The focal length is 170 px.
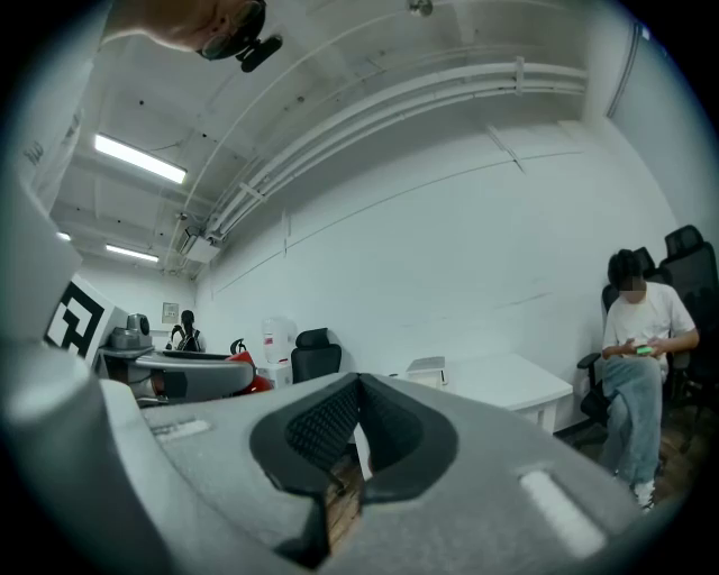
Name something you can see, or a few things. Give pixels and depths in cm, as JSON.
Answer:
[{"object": "box", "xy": [427, 368], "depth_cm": 76.2}]

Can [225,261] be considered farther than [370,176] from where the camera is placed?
Yes

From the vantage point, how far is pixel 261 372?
1.395 metres

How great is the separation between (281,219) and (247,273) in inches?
37.66

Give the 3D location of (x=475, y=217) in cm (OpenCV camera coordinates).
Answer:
(83.8, -51.6, 104.5)

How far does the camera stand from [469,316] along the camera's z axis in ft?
3.251

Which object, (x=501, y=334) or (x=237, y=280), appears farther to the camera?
(x=237, y=280)

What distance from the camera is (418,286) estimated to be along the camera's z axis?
1173mm

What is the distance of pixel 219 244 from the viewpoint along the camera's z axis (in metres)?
2.575

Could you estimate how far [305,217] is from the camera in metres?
1.847

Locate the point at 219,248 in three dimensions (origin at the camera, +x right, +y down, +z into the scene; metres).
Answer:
(-2.631, -0.731, 2.582)

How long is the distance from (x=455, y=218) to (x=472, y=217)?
0.125 m

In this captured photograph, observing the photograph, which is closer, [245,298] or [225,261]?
[245,298]

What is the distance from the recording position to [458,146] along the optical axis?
1.158 m

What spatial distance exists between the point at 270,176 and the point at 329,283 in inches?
55.55

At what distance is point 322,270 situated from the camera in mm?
1585

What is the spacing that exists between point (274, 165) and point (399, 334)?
6.430 feet

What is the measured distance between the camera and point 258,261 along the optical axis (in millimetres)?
2140
